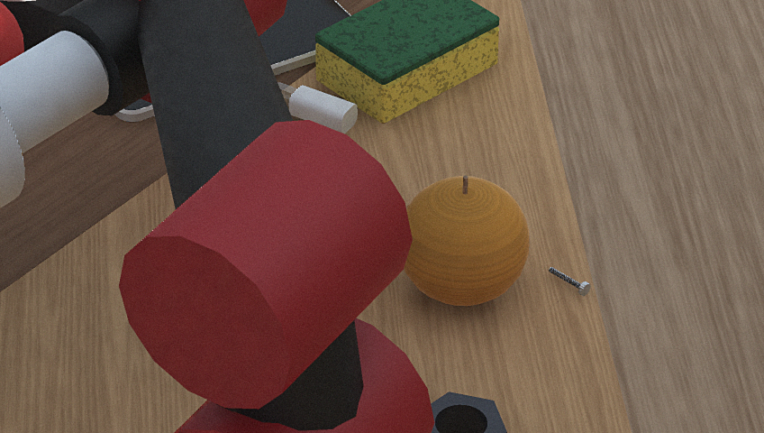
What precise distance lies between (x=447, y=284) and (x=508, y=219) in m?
0.04

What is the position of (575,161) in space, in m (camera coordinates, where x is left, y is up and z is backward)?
(-0.187, 0.053, -2.401)

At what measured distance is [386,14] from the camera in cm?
141.3

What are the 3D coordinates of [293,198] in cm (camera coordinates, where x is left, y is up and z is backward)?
(3.1, 0.6, -86.7)

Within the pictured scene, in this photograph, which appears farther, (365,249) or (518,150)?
(518,150)

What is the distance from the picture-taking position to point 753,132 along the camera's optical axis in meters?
2.44

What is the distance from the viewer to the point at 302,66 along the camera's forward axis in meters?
1.43

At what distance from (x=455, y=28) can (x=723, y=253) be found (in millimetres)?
943

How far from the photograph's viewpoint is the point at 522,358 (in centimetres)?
123.5

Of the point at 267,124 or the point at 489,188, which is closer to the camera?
the point at 267,124

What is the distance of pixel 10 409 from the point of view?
3.951ft

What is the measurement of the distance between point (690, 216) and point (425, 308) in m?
1.10

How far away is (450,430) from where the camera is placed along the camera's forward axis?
1.19 meters

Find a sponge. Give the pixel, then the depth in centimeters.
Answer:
(405,52), 138.4 centimeters

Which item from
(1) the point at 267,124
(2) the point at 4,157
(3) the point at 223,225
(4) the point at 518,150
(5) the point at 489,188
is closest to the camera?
(3) the point at 223,225

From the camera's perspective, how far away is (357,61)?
1.38 meters

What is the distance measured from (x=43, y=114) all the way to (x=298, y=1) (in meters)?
0.30

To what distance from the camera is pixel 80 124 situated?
54.52 inches
